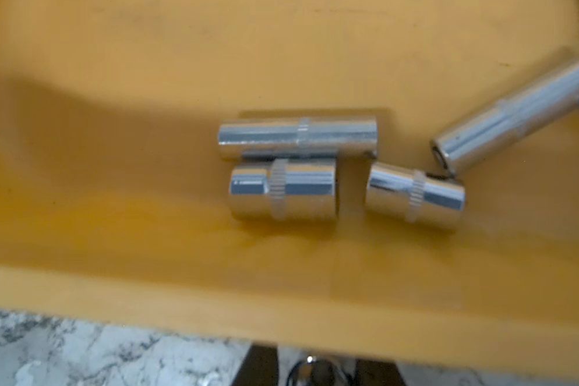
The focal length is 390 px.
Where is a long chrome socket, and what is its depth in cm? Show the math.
Location: (534, 105)
Opposite edges: (509, 95), (530, 133)
Size in pixels = sqrt((530 - 509)**2 + (133 - 95)**2) = 43 px
Actual size ~ 1.1 cm
Distance from the camera = focal length * actual size / size in pixels = 390 * 1.1 / 43 = 10.0 cm
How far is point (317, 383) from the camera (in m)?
0.103
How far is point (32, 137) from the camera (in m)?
0.135
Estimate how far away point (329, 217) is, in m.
0.110
